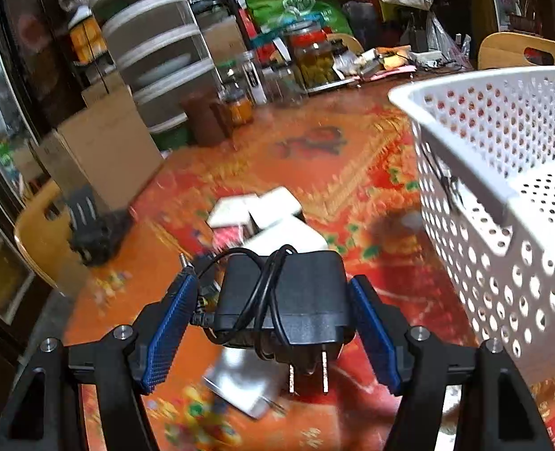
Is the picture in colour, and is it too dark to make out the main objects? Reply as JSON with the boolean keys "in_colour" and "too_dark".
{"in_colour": true, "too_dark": false}
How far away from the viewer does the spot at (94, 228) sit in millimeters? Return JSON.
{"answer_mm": 348}
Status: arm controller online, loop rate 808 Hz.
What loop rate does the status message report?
808 Hz
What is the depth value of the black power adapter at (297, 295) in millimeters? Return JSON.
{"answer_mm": 112}
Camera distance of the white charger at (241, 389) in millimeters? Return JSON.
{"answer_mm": 148}
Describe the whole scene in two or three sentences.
A gripper with blue pads on its jaws is over a table with a red and orange floral covering, with a black plug-in adapter between the jaws. Several white items lie on the table behind it, and a white basket with holes stands on the right. Jars, stacked drawers and other household clutter fill the background.
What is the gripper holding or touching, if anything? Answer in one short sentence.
It has a black power adapter with its cord wrapped around it between its jaws.
